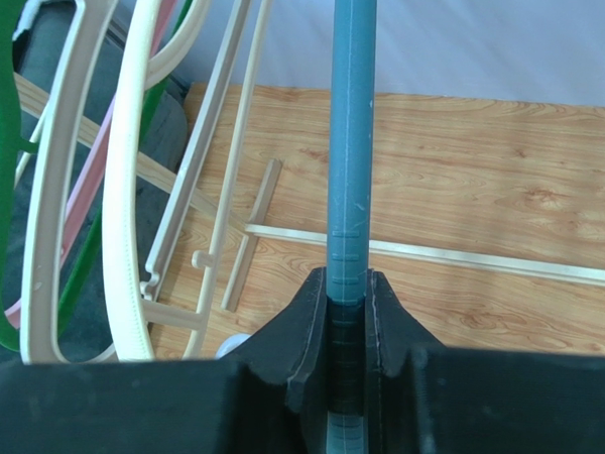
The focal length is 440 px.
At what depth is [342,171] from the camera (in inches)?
4.38

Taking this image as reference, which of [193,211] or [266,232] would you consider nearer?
[266,232]

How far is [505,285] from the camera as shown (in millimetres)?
552

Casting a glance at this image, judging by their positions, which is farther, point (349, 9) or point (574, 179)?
point (574, 179)

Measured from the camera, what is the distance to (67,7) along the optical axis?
0.728 m

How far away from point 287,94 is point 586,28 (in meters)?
0.519

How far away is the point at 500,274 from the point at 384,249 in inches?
6.44

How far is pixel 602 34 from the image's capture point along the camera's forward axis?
0.462 meters

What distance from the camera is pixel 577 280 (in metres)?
0.508

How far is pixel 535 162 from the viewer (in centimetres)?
58.6

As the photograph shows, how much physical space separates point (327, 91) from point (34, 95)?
501 millimetres

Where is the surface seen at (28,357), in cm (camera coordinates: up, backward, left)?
(-6.7, -23.8, 14.0)

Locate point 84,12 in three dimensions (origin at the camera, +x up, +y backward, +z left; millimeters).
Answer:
(116, -245, 117)

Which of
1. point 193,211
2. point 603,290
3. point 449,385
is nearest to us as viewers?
point 449,385

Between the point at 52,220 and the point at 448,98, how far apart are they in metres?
0.615

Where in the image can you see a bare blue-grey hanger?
(348, 137)

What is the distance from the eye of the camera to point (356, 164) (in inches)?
4.36

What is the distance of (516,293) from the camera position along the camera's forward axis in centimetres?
54.3
